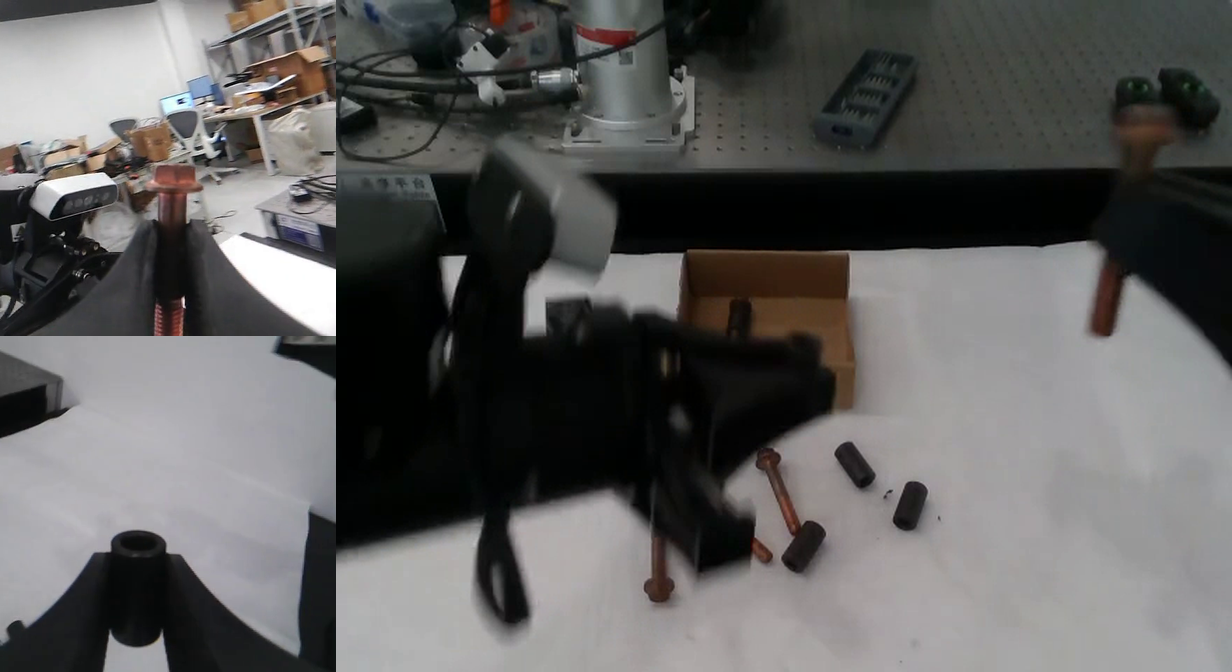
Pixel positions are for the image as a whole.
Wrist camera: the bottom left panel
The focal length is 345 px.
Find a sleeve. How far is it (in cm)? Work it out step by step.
Position in the image: (137, 605)
Edges: (137, 531), (137, 646)
Apparent size = 646 - 531 = 115 px
Actual size: about 3.6 cm
Depth = focal length * actual size / apparent size = 345 * 3.6 / 115 = 10.8 cm
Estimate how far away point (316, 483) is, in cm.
65.6
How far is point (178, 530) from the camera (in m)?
0.549
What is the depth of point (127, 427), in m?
0.766
